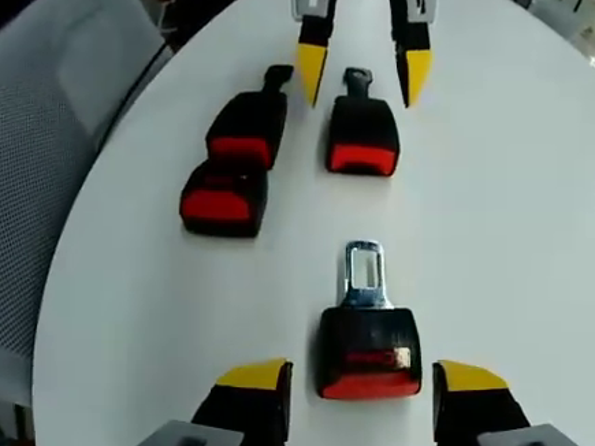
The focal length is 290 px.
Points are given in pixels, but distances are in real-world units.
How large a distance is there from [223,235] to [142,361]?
0.098 metres

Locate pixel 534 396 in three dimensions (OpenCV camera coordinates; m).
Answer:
(0.146, 0.116, 0.115)

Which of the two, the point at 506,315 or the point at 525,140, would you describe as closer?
the point at 506,315

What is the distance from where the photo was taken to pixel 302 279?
6.70 inches

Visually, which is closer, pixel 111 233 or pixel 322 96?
pixel 111 233

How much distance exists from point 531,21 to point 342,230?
49.40 inches

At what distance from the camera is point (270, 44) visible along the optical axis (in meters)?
0.333

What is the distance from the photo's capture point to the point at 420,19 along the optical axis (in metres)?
0.159

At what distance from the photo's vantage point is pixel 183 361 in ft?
0.480

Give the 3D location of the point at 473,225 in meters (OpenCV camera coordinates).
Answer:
(0.129, 0.002, 0.185)

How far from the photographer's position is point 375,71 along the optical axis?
0.292 metres

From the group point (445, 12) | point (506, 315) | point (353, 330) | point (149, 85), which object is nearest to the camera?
point (353, 330)

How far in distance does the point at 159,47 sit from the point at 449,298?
0.449 meters

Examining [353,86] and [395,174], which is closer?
[395,174]

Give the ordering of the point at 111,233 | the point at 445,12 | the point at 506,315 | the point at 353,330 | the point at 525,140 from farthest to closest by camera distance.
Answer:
the point at 445,12 → the point at 525,140 → the point at 111,233 → the point at 506,315 → the point at 353,330

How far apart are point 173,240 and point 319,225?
10.1cm

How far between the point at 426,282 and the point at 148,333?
0.580 feet

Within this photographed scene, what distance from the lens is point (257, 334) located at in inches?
6.09

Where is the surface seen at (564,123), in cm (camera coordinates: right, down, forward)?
(37.3, -14.8, 26.5)

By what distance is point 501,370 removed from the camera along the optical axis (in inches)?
5.12

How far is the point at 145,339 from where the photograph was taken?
152 millimetres

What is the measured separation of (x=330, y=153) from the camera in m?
0.197

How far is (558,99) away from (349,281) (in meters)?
0.488
